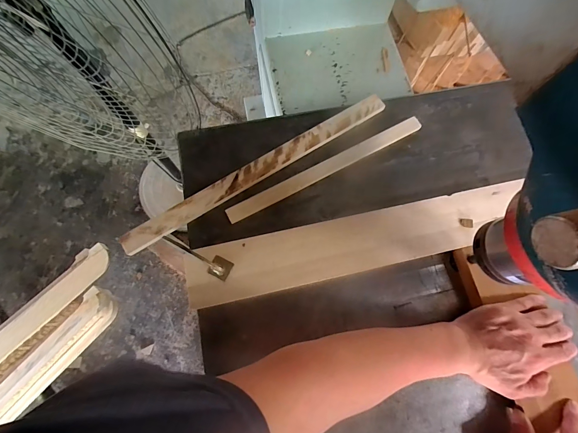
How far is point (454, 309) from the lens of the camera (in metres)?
0.430

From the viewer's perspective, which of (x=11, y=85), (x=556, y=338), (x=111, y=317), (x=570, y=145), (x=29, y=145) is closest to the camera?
(x=570, y=145)

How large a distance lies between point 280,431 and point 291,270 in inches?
7.99

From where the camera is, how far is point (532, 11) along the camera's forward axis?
0.189 metres

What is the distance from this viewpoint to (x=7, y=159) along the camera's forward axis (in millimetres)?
1499

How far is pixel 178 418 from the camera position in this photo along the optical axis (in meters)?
0.188

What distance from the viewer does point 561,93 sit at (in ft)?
0.613

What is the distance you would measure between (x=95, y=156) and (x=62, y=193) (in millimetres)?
242

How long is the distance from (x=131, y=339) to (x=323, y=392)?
1.326 m

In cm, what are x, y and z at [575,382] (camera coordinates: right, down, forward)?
(37.2, 21.5, 38.2)

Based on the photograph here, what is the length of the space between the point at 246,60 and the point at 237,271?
1.595m

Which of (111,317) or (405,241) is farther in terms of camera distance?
(111,317)

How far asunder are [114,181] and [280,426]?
151.0 cm

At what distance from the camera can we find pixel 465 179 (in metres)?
0.489

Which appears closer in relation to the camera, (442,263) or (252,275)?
(252,275)

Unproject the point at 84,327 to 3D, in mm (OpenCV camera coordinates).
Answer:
(-737, 402, 1062)

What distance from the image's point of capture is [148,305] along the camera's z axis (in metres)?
1.325

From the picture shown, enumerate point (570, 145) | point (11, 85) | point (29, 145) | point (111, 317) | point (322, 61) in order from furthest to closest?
point (29, 145)
point (111, 317)
point (322, 61)
point (11, 85)
point (570, 145)

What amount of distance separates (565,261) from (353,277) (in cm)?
29.5

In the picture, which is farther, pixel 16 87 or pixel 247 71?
pixel 247 71

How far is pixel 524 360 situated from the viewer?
0.356 meters

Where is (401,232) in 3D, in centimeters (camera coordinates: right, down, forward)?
(16.5, 2.4, 43.2)

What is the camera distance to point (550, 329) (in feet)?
1.226
